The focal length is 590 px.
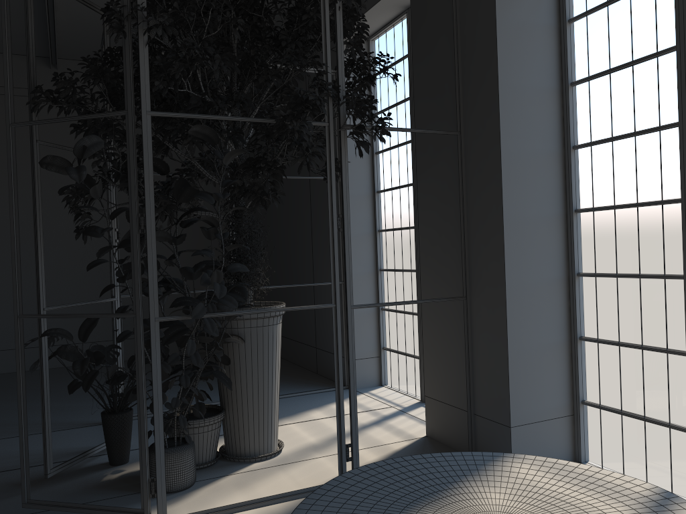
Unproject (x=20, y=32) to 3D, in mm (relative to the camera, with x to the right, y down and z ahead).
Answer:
(-3983, -2775, 7336)

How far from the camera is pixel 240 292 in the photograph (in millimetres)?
3866

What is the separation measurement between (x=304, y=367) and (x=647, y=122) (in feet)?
17.1

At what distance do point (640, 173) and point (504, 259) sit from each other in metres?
0.93

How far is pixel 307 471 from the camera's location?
3980 millimetres

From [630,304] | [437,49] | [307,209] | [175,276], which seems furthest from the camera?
[175,276]

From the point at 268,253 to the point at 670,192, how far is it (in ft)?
20.2

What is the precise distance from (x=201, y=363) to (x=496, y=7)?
2.90 metres

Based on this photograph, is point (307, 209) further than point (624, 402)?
Yes

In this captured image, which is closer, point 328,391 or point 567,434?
point 567,434

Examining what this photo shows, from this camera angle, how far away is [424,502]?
256cm

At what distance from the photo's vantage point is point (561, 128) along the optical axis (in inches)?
156

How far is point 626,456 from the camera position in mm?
3654

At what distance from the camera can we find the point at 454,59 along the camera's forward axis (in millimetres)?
4143

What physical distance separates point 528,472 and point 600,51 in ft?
8.47

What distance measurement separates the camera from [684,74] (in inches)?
125

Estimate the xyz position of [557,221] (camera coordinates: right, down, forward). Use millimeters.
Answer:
(1422, -233, 3935)

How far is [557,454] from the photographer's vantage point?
3917mm

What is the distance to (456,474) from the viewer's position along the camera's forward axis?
2.85 meters

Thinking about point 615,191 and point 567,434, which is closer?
point 615,191

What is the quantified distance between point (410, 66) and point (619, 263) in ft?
9.62

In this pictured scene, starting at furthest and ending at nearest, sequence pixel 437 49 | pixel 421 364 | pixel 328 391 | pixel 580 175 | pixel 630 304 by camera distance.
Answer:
1. pixel 328 391
2. pixel 421 364
3. pixel 437 49
4. pixel 580 175
5. pixel 630 304

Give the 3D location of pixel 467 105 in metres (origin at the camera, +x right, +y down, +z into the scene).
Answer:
(0.84, -1.03, 4.03)
